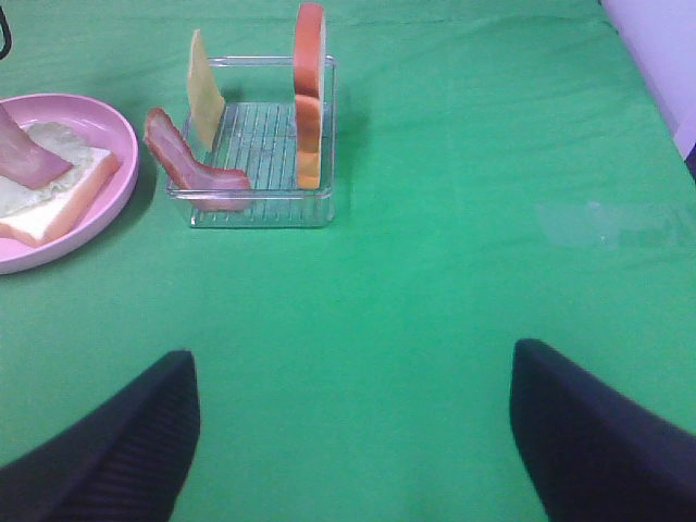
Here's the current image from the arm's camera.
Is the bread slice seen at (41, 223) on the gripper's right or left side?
Left, judging by the image.
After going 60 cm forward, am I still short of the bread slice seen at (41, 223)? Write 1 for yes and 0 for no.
0
